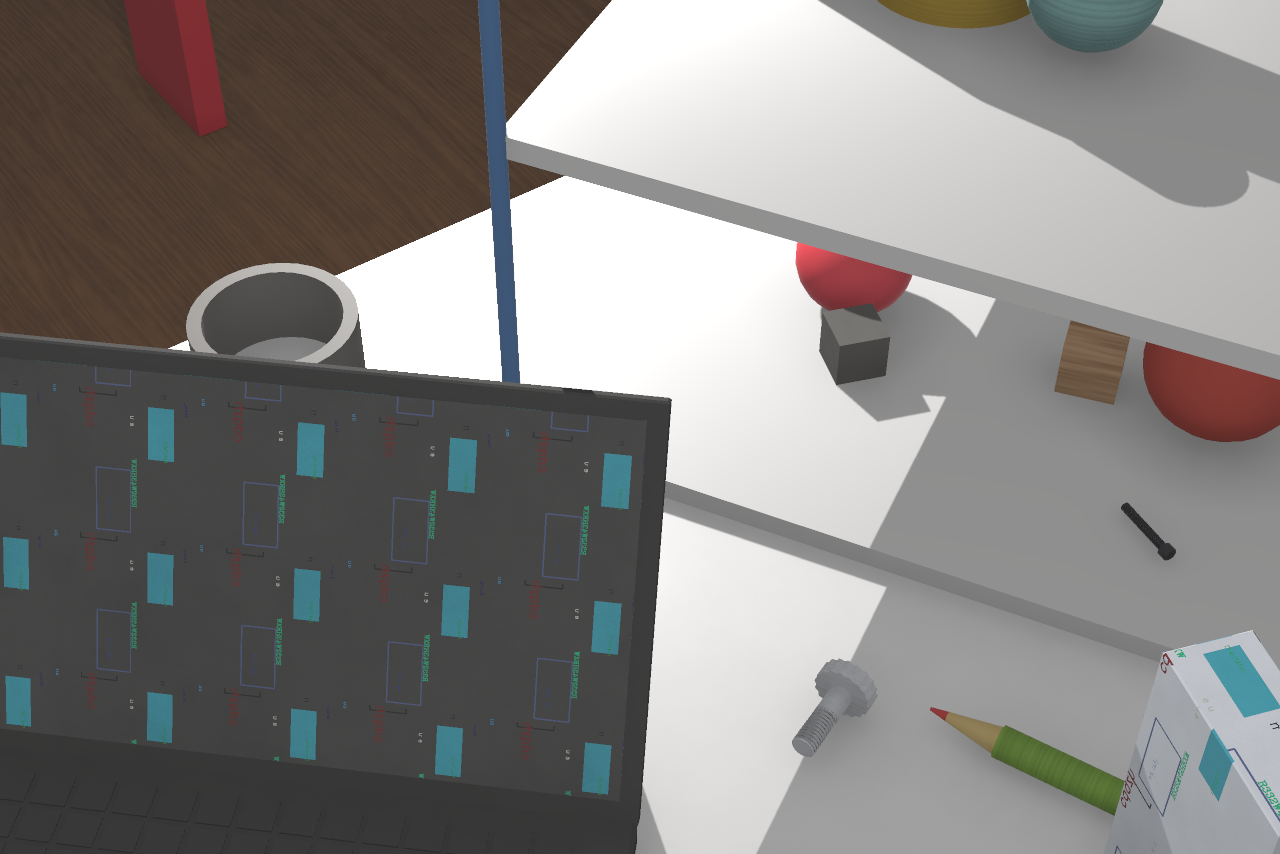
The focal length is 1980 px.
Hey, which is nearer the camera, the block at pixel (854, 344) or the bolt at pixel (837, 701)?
The bolt, it seems.
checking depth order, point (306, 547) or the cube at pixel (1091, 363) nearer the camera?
Point (306, 547).
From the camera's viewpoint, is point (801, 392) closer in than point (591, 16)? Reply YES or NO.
YES
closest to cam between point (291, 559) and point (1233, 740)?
That's point (1233, 740).
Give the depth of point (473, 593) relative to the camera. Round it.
Its depth is about 34 inches.
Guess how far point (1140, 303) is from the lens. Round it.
Roughly 33 inches.
